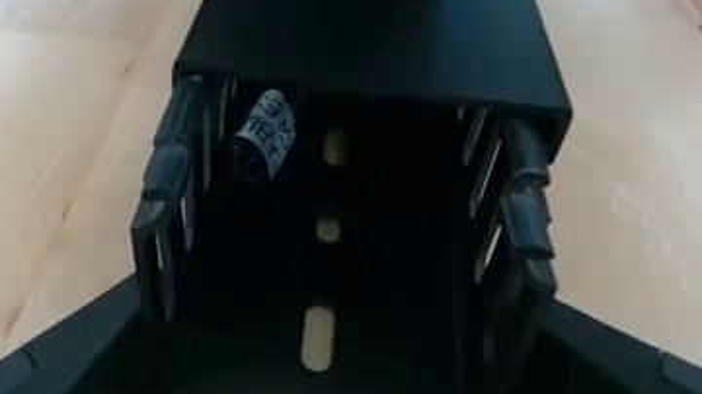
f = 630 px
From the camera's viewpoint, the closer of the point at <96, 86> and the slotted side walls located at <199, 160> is the slotted side walls located at <199, 160>.
